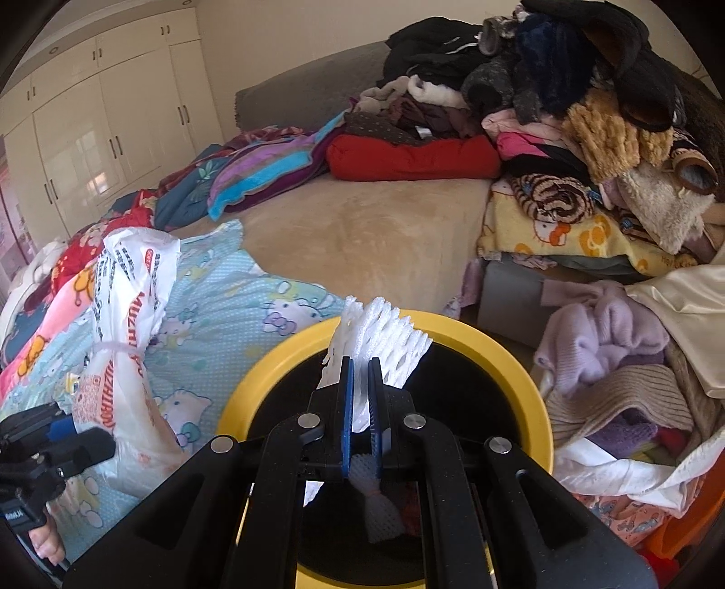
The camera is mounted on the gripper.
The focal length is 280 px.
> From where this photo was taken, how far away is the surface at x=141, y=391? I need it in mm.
Roughly 102 mm.
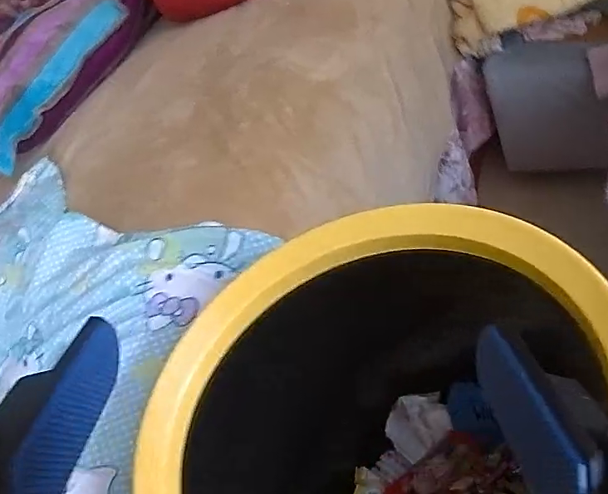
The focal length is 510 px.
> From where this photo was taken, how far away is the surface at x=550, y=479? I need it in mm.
Roughly 77 mm.
